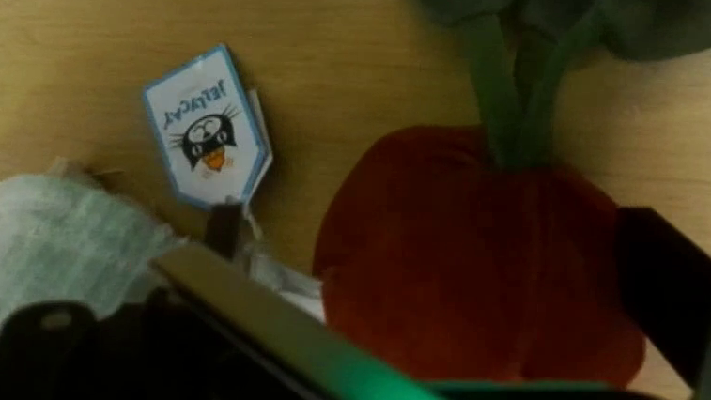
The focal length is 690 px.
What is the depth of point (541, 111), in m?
0.179
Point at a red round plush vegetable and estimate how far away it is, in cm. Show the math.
Pixel: (466, 253)
Endpoints: (315, 255), (604, 195)
Apparent span = √((604 − 315)² + (255 − 195)²) = 295 px
True span ≈ 7.5 cm
Distance = focal length × true span ÷ apparent span = 690 × 7.5 ÷ 295 = 17.5 cm
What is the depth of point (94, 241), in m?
0.164
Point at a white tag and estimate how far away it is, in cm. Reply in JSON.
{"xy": [215, 151], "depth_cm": 20.5}
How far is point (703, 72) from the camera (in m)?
0.183
